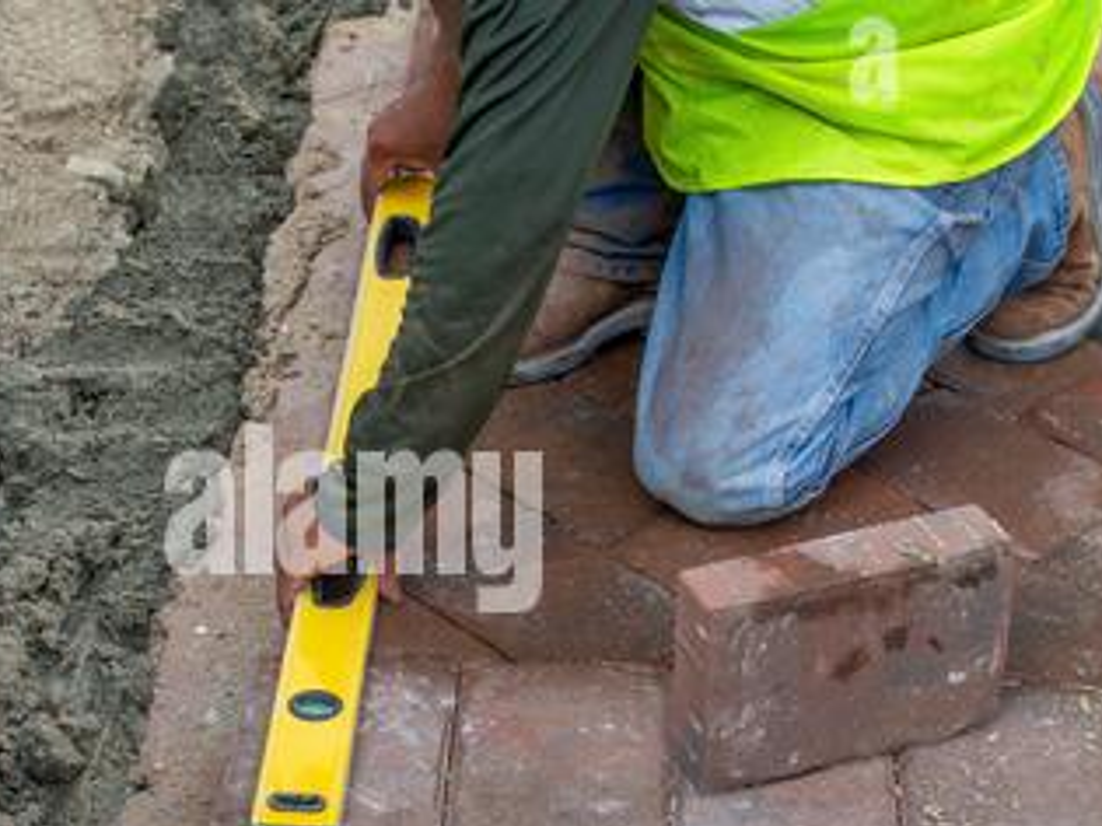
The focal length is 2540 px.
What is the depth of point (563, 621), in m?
3.28
